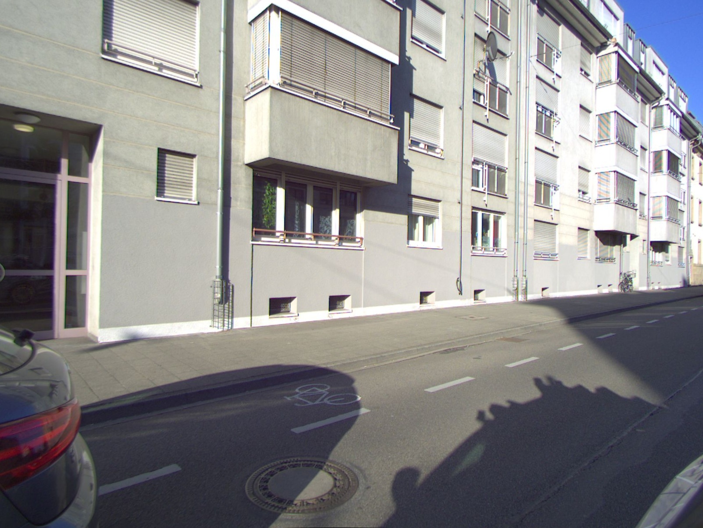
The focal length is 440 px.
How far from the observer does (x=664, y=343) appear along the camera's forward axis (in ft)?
27.5

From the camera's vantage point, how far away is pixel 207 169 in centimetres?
794

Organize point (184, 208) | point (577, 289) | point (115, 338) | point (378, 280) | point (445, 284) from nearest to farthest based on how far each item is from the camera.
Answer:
1. point (115, 338)
2. point (184, 208)
3. point (378, 280)
4. point (445, 284)
5. point (577, 289)

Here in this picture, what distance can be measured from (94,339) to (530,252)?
48.4ft

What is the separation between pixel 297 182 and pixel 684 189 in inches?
1203

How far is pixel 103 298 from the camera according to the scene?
678 cm

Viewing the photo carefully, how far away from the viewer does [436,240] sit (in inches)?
508

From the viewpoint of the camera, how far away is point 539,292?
17.1 m

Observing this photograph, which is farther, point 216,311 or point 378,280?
point 378,280

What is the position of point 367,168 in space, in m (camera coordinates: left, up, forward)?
(-0.35, 1.99, 9.51)

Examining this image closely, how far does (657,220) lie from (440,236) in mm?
22075

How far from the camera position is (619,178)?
21.0m

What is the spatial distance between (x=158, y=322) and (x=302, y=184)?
429 cm

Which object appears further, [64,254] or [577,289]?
[577,289]

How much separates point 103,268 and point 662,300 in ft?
67.3

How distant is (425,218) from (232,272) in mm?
6677

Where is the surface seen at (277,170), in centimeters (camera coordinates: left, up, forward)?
(155, 189, 909)

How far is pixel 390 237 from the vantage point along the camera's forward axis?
11.4m

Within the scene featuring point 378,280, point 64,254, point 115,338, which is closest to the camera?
point 115,338

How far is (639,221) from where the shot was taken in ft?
75.3

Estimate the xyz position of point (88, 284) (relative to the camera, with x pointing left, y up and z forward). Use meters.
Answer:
(4.50, -0.34, 7.34)

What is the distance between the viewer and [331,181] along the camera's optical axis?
10132 mm
